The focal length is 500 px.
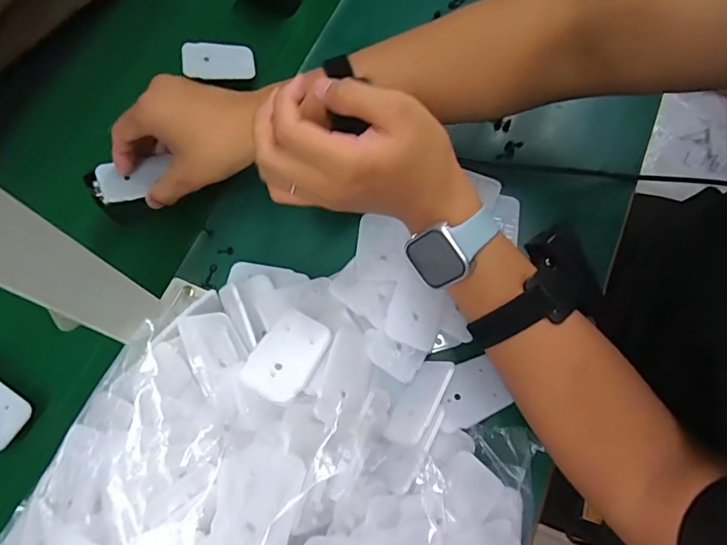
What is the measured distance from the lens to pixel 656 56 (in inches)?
12.33

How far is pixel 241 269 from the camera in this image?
0.421 meters

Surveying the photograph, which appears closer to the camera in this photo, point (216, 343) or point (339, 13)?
point (216, 343)

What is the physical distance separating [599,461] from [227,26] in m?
0.691

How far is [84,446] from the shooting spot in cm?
32.7

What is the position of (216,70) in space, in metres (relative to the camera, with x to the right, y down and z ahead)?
(-0.146, -0.201, 0.498)

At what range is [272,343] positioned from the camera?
36.0cm

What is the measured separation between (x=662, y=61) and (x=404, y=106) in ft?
0.540

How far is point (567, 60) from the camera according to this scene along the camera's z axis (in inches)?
13.59

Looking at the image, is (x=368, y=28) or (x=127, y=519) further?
(x=368, y=28)

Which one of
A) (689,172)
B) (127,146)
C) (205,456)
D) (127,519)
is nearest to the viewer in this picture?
(127,519)

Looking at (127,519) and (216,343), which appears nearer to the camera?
(127,519)

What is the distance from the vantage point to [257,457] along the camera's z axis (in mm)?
315

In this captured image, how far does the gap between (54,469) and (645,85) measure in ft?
1.537

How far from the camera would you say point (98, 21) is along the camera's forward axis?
660 millimetres

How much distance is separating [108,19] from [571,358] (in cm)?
70.1

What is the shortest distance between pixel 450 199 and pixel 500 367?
0.408 ft

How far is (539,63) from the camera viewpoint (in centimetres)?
35.4

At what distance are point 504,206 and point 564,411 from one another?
19.4 centimetres

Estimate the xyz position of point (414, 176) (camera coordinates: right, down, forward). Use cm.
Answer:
(3.3, -6.2, 32.1)

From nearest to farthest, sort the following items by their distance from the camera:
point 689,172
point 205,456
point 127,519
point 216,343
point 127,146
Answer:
point 127,519 < point 205,456 < point 216,343 < point 127,146 < point 689,172

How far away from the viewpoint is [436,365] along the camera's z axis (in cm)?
38.1

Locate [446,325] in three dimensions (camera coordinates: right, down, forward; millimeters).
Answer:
(67, 42, 401)
